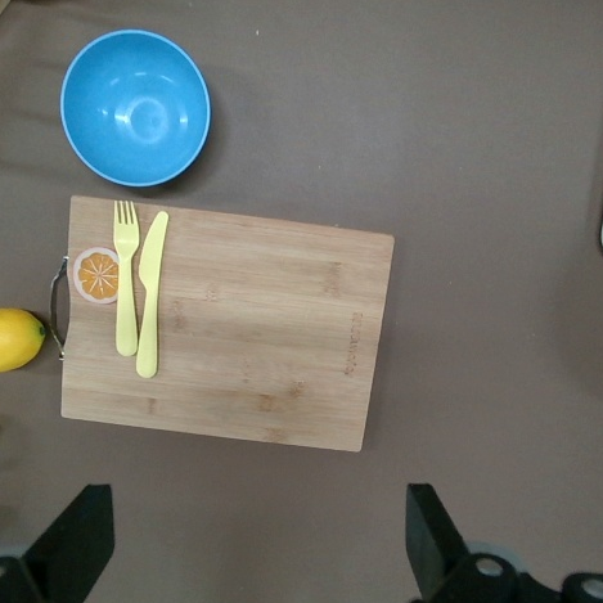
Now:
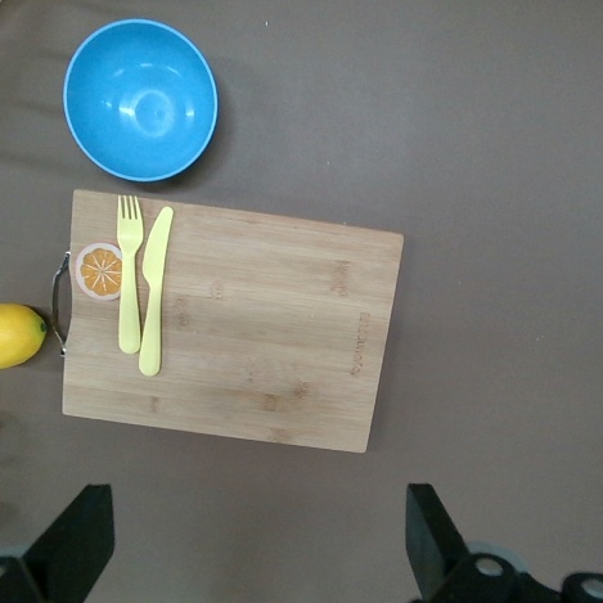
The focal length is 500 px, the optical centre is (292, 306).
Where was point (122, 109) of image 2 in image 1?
[118, 117]
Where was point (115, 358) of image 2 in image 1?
[112, 360]
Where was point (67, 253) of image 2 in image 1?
[65, 258]
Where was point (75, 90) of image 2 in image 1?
[71, 99]
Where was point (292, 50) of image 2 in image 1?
[283, 58]
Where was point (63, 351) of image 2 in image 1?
[62, 354]
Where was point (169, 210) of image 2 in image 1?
[164, 214]
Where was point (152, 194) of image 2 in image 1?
[147, 199]
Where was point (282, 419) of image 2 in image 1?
[277, 419]
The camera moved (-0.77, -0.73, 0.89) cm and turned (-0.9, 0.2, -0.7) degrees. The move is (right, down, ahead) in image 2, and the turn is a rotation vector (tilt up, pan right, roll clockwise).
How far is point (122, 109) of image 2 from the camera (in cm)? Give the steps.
Same point in image 1: (118, 117)
Lens distortion: small
Corrected for the turn = (118, 117) rotated by (0.9, -0.2, 0.7) degrees = (117, 106)
Shift in x = 117 - 122 = -5 px, too small to triangulate
Depth ~ 47.1 cm
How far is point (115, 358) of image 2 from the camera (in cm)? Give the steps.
Same point in image 1: (112, 360)
Lens distortion: small
Corrected for the turn = (112, 360) rotated by (0.9, -0.2, 0.7) degrees = (110, 350)
Shift in y = 350 - 358 = -8 px, too small to triangulate
Depth ~ 51.7 cm
